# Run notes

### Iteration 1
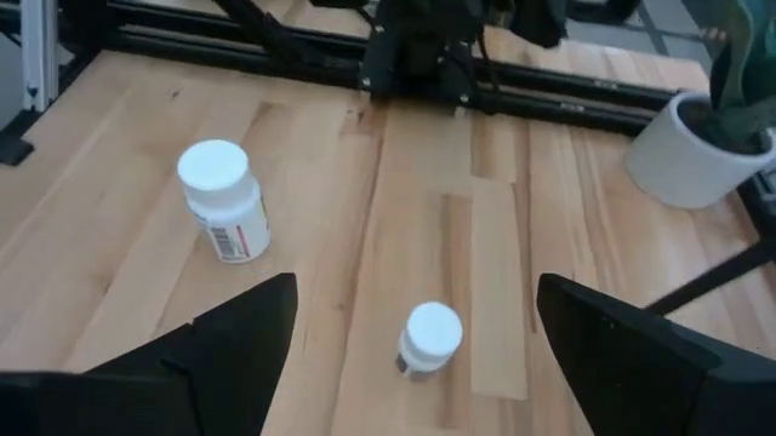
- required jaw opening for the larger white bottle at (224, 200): 0.047 m

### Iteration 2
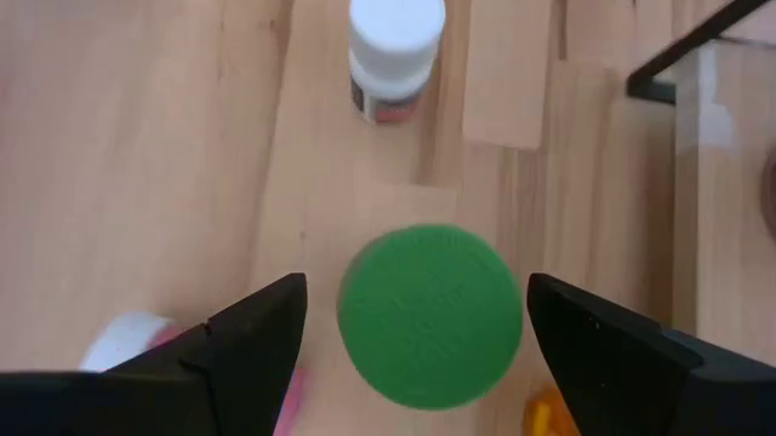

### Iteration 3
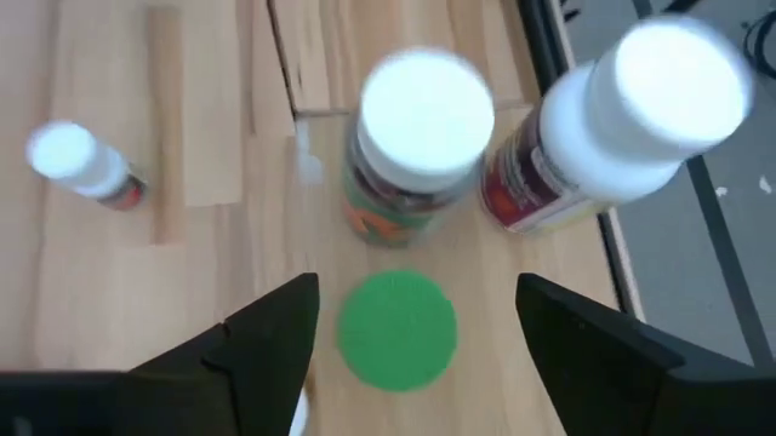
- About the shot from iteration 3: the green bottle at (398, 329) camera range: 0.140 m
